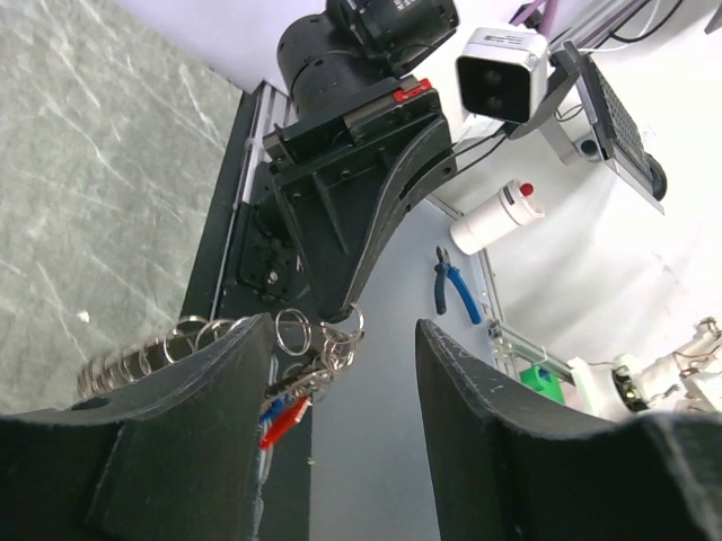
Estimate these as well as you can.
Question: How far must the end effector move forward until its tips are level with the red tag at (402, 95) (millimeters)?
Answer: 136 mm.

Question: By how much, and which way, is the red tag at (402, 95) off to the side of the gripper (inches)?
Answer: 1.0 in right.

